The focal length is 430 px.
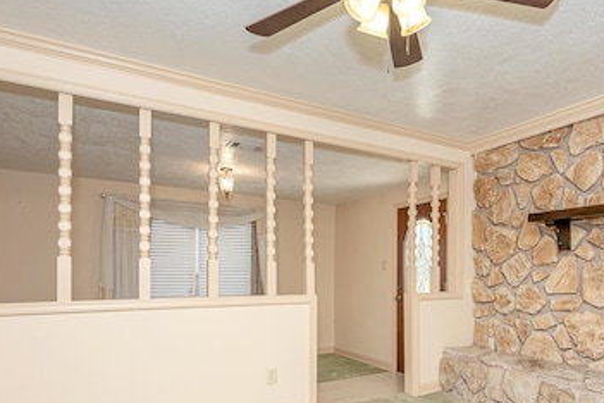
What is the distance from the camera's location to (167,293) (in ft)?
20.3

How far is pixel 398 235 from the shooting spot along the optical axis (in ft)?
18.2

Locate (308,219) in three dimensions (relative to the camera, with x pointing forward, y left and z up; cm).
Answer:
(348, -9, -16)

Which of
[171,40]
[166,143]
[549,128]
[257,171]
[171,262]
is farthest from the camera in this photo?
[171,262]

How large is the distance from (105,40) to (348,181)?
10.3ft

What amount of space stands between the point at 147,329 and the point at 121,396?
43 centimetres

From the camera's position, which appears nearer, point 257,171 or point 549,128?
point 549,128

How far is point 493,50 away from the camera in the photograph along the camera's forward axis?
248 cm

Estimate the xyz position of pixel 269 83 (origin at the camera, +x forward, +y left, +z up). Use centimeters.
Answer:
(322, 18, 78)

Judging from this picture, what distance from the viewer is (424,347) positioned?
3.72m

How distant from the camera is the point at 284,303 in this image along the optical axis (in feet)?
10.9

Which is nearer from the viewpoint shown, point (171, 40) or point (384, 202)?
point (171, 40)

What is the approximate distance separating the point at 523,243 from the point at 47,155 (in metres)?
4.87

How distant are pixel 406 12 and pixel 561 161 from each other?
247cm

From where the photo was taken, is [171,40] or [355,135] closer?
[171,40]

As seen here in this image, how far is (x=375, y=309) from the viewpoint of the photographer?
5.77 metres

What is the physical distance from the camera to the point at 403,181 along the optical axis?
17.6ft

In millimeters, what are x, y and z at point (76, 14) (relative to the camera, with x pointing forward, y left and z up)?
(2608, 1094, 909)

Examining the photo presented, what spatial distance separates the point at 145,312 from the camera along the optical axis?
9.64 ft

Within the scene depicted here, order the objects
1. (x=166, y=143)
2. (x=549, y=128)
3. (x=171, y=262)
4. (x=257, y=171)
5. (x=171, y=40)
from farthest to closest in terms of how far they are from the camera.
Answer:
(x=171, y=262)
(x=257, y=171)
(x=166, y=143)
(x=549, y=128)
(x=171, y=40)

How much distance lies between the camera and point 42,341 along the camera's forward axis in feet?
8.84

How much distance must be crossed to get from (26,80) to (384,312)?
4324 millimetres

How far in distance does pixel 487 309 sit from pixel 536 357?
26.6 inches
